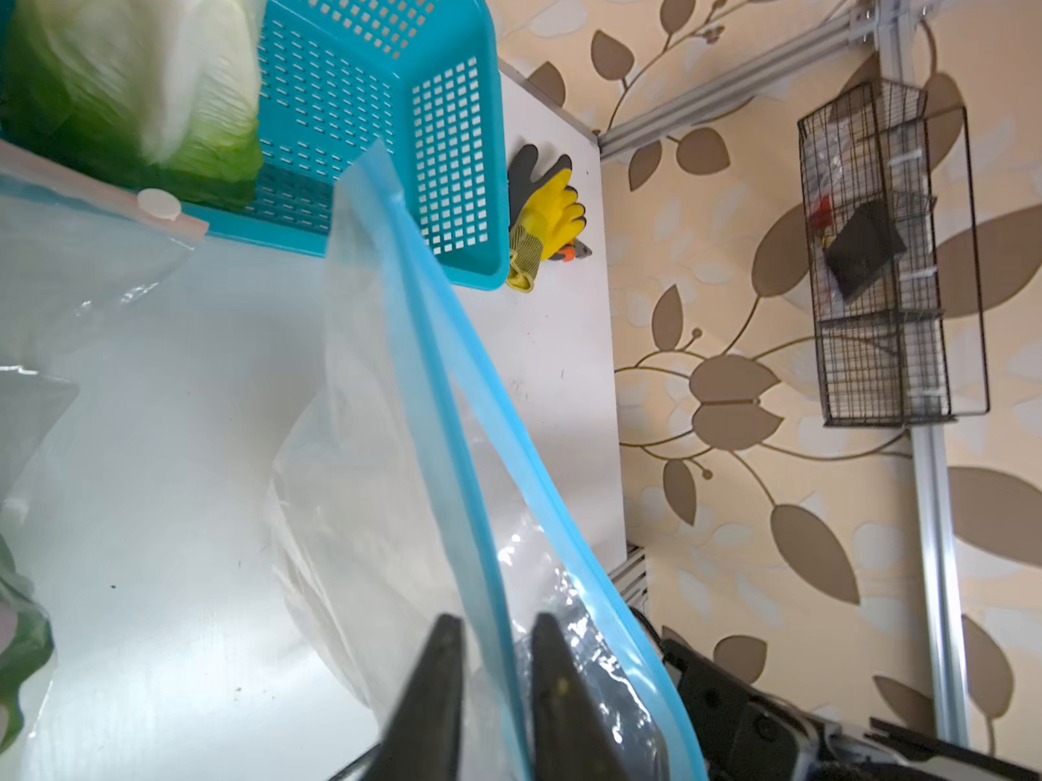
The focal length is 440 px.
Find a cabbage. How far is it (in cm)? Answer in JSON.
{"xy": [131, 79], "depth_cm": 19.2}
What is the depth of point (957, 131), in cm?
54.5
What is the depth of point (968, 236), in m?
0.542
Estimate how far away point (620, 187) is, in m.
0.850
